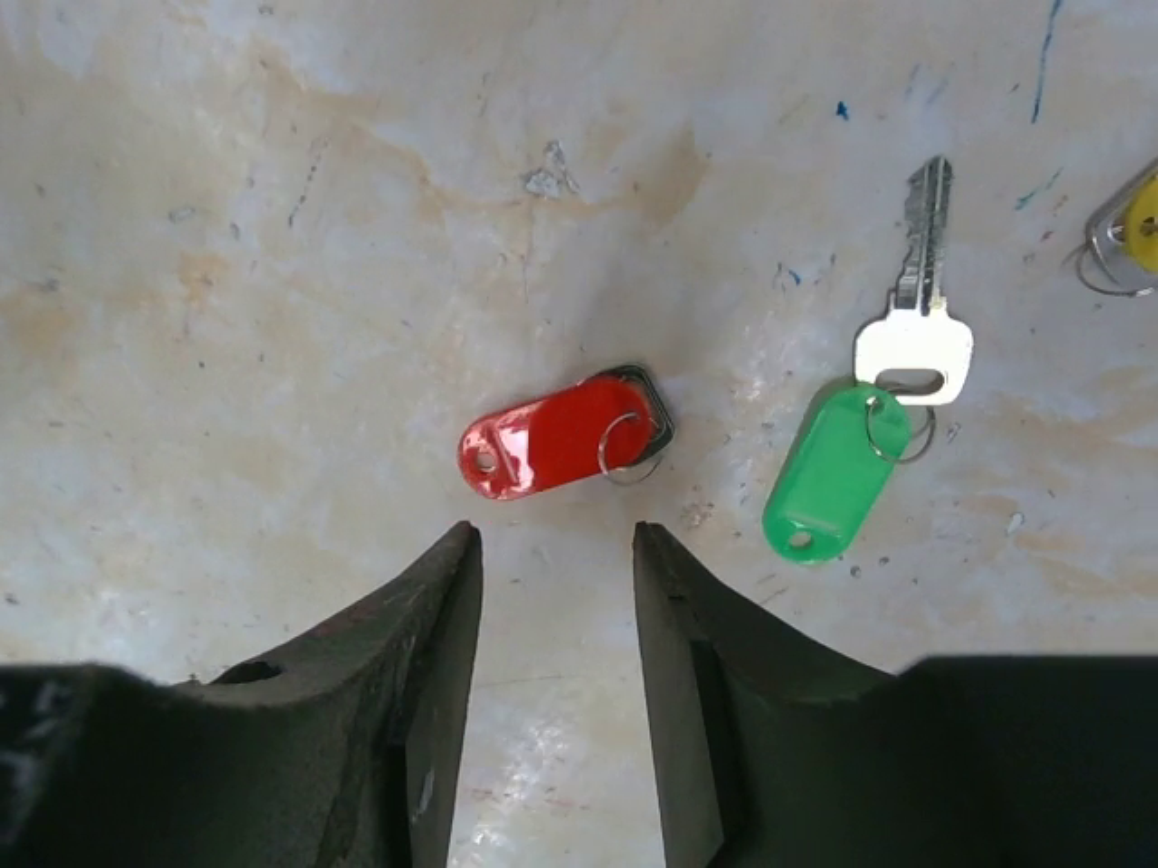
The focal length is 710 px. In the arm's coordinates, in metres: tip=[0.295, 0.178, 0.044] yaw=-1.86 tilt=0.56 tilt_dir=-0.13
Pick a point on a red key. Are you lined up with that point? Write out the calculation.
Red key: at (532, 447)
Going straight down, the gripper lands at: (573, 487)
Offset right in the picture ~ -0.010 m
Offset up in the picture ~ 0.010 m
Picture right, in the arm's axes = (cos(yaw), sin(yaw)) = (cos(-1.86), sin(-1.86)) = (-0.285, -0.958)
Picture up, in the arm's axes = (-sin(yaw), cos(yaw)) = (0.958, -0.285)
Move = offset right * picture right + offset up * picture up = -0.010 * (-0.285, -0.958) + 0.010 * (0.958, -0.285) = (0.012, 0.007) m
Target = tip + move = (0.295, 0.178) + (0.012, 0.007) = (0.307, 0.185) m
Length of the move = sqrt(0.012**2 + 0.007**2) = 0.014 m
Lined up (within 0.02 m)? 0.014 < 0.02, so yes
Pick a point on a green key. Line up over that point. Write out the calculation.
Green key: at (835, 474)
Going straight down, the gripper lands at: (573, 487)
Offset right in the picture ~ 0.062 m
Offset up in the picture ~ 0.006 m
Picture right, in the arm's axes = (cos(yaw), sin(yaw)) = (cos(-1.86), sin(-1.86)) = (-0.285, -0.958)
Picture up, in the arm's axes = (-sin(yaw), cos(yaw)) = (0.958, -0.285)
Move = offset right * picture right + offset up * picture up = 0.062 * (-0.285, -0.958) + 0.006 * (0.958, -0.285) = (-0.012, -0.061) m
Target = tip + move = (0.295, 0.178) + (-0.012, -0.061) = (0.283, 0.117) m
Length of the move = sqrt((-0.012)**2 + (-0.061)**2) = 0.062 m
Lined up already (within 0.02 m)? 0.062 >= 0.02, so no
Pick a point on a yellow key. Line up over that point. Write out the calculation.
Yellow key: at (1140, 226)
Going straight down, the gripper lands at: (573, 487)
Offset right in the picture ~ 0.116 m
Offset up in the picture ~ 0.063 m
Picture right, in the arm's axes = (cos(yaw), sin(yaw)) = (cos(-1.86), sin(-1.86)) = (-0.285, -0.958)
Picture up, in the arm's axes = (-sin(yaw), cos(yaw)) = (0.958, -0.285)
Move = offset right * picture right + offset up * picture up = 0.116 * (-0.285, -0.958) + 0.063 * (0.958, -0.285) = (0.027, -0.129) m
Target = tip + move = (0.295, 0.178) + (0.027, -0.129) = (0.322, 0.049) m
Length of the move = sqrt(0.027**2 + (-0.129)**2) = 0.132 m
Lined up already (within 0.02 m)? 0.132 >= 0.02, so no
